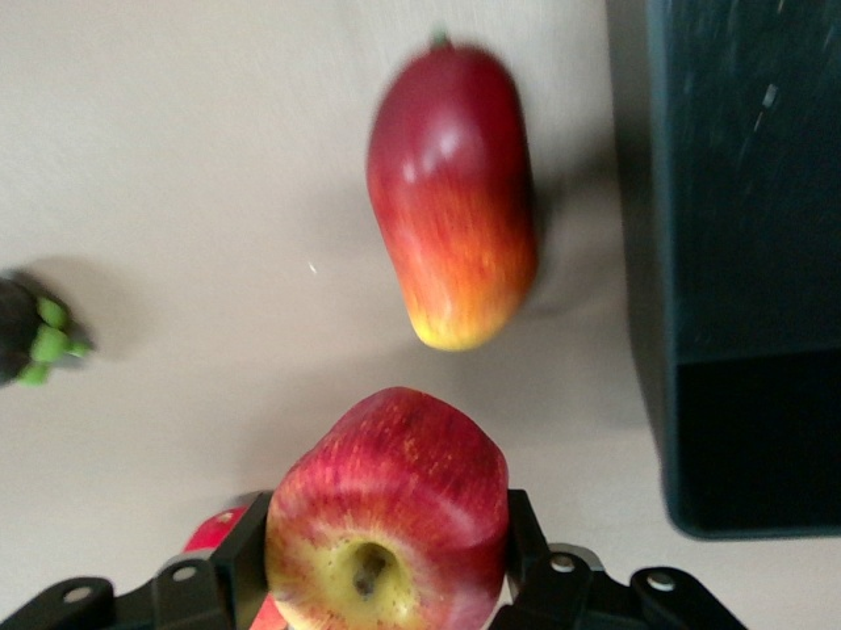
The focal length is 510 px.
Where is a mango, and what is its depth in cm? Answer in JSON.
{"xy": [454, 197], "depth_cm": 17.2}
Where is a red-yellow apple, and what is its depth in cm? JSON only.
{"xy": [388, 504], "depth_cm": 12.0}
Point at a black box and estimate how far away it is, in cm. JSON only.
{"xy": [749, 263], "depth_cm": 22.0}
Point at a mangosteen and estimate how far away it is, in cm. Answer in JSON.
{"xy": [33, 335], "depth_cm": 26.6}
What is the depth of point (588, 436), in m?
0.272
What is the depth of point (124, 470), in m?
0.340
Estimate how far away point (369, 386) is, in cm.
27.9
